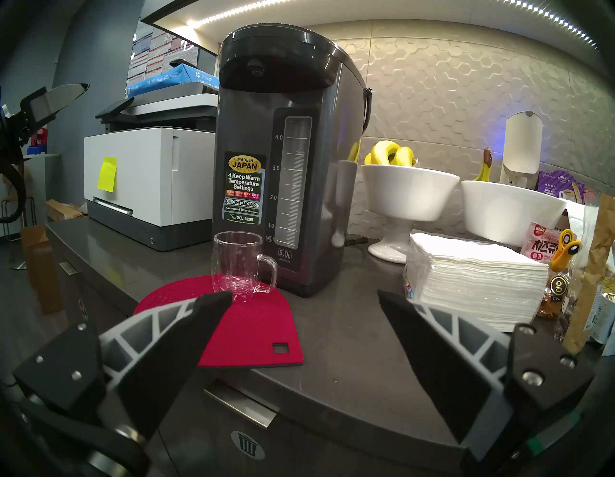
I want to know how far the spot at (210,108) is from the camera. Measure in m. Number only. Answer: 0.444
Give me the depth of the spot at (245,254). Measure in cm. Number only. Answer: 25.2
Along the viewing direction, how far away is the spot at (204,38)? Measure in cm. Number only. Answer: 71.8
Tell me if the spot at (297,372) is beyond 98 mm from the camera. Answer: Yes
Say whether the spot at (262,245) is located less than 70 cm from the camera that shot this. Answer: Yes
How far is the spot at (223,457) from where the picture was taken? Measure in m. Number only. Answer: 0.253
